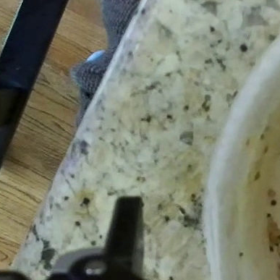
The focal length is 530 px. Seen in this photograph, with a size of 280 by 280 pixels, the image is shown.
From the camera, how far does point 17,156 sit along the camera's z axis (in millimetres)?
1240

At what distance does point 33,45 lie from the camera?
1.129 meters

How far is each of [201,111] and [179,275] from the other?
8.4 cm

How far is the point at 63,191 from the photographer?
268mm

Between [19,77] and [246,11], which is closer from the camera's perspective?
[246,11]

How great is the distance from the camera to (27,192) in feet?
4.094

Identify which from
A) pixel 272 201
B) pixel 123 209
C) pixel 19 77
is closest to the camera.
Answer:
pixel 123 209

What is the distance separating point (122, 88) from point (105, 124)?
0.063ft

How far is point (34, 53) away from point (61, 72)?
9.9cm

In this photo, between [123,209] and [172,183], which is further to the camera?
[172,183]

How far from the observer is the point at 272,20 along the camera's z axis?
25.1 centimetres

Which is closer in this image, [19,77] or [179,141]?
[179,141]

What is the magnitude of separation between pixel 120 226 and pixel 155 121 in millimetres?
130

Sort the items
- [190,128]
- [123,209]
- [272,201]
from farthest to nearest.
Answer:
[190,128] > [272,201] > [123,209]

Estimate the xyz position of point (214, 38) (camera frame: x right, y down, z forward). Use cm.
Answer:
(3.6, -4.8, 25.4)

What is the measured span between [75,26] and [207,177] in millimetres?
997

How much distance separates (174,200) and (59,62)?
3.257ft

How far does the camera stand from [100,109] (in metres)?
0.263

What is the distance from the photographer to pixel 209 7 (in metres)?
0.253

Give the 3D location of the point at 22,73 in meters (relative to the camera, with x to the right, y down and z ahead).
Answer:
(-0.240, -0.135, 1.132)

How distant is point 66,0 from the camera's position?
1132 millimetres

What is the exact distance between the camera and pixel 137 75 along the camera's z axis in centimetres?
25.9

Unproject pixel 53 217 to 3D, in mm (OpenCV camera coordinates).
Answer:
(-43, 39, 269)
